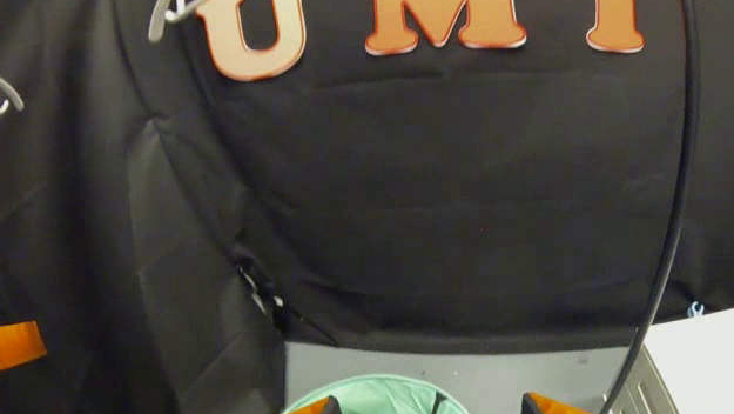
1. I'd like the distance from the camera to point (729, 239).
It's 83.2 centimeters away.
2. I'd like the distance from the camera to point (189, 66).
It's 92.1 centimeters away.
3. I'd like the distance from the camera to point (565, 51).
It's 72.5 centimeters away.
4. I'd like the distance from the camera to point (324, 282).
It's 116.0 centimeters away.
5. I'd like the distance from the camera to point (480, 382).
It's 111.3 centimeters away.
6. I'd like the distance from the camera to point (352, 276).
It's 111.7 centimeters away.
